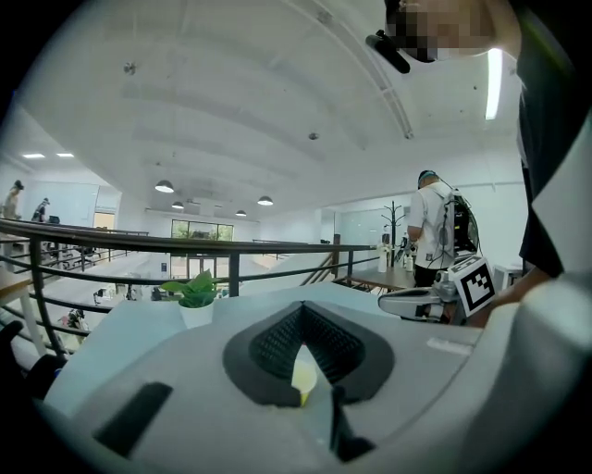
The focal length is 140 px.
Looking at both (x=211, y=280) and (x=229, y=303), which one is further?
(x=229, y=303)

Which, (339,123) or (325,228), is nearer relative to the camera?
(339,123)

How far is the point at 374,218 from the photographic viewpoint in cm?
493.2

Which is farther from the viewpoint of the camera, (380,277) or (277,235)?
(277,235)

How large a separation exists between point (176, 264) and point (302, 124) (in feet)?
25.439

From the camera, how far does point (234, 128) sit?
9.133ft

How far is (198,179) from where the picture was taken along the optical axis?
14.801 feet

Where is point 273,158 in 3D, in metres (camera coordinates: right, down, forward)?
(-0.872, -2.444, 4.169)

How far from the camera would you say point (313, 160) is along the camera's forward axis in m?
4.274

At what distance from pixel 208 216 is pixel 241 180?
2086 mm

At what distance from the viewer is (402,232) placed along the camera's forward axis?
4.209 metres

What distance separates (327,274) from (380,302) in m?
3.830

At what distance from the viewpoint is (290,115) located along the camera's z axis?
251.4 centimetres

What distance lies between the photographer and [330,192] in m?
4.191

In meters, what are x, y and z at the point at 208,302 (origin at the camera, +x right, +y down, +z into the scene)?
(-0.271, 0.203, 0.346)

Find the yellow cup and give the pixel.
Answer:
[304, 379]

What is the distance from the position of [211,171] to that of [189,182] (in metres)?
1.127

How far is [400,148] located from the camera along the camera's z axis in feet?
8.650
